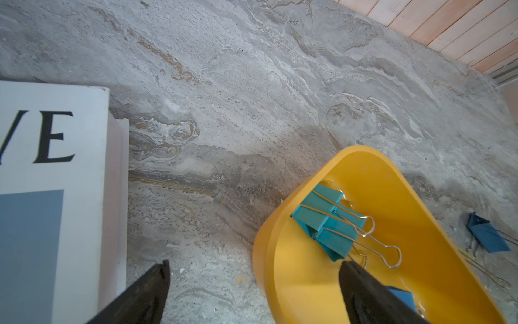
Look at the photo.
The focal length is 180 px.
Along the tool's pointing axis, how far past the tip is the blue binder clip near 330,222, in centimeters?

7.4 cm

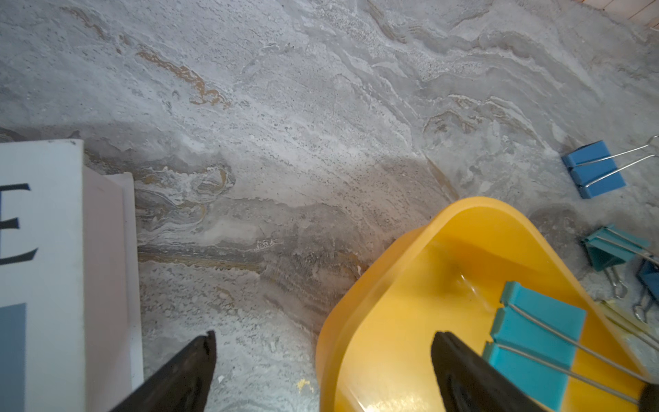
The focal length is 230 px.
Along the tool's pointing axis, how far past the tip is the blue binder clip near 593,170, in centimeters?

16.8 cm

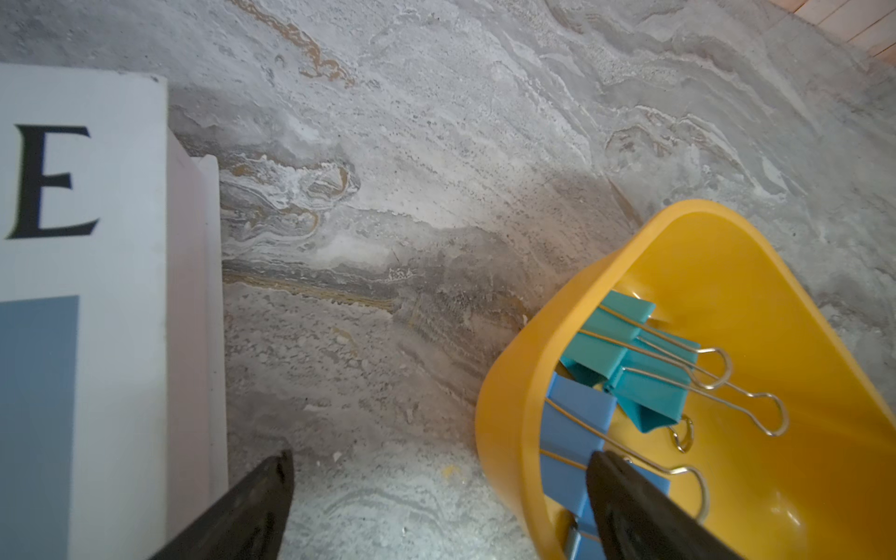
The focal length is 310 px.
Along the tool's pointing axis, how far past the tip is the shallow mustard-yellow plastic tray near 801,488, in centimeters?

4.5 cm

